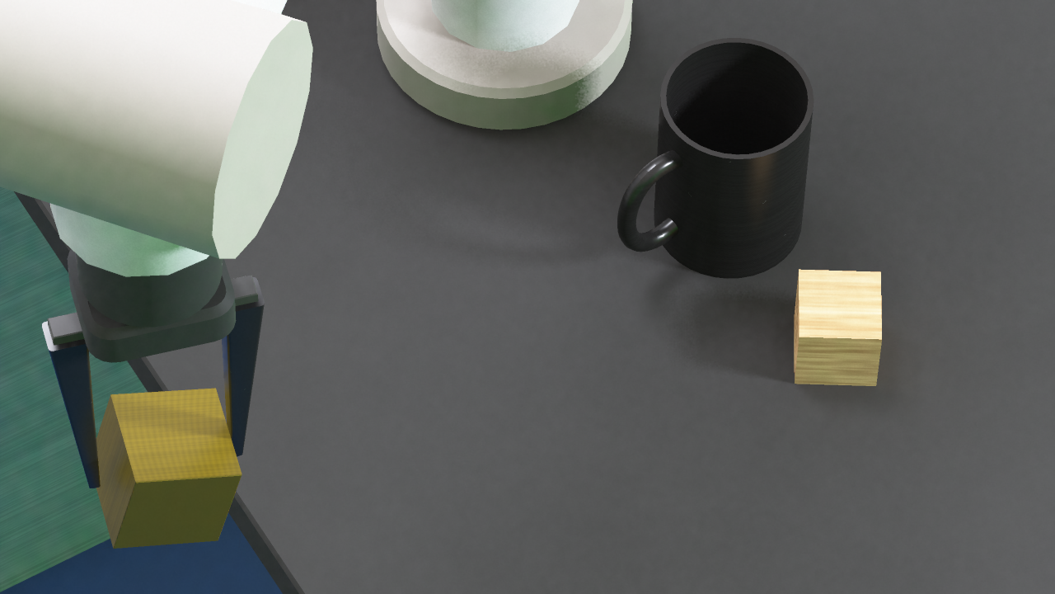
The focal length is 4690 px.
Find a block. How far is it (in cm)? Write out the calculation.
Position in the image: (837, 327)
Opposite edges: (836, 385), (839, 271)
Span in the image = sqrt((839 - 836)^2 + (385 - 271)^2) = 114 px
Actual span: about 5.9 cm
Distance from the camera = focal length * actual span / span in the image = 4690 * 5.9 / 114 = 242.7 cm
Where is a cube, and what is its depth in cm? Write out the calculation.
Position in the image: (166, 468)
Opposite edges: (162, 391), (173, 543)
Span in the image = sqrt((173 - 162)^2 + (543 - 391)^2) = 152 px
Actual span: about 7.2 cm
Distance from the camera = focal length * actual span / span in the image = 4690 * 7.2 / 152 = 222.2 cm
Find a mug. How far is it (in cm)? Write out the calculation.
Position in the image: (714, 187)
Opposite edges: (692, 269), (770, 44)
Span in the image = sqrt((770 - 692)^2 + (269 - 44)^2) = 238 px
Actual span: about 12.9 cm
Distance from the camera = focal length * actual span / span in the image = 4690 * 12.9 / 238 = 254.2 cm
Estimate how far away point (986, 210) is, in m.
2.506
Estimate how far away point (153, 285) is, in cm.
202.4
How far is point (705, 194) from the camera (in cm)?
242.3
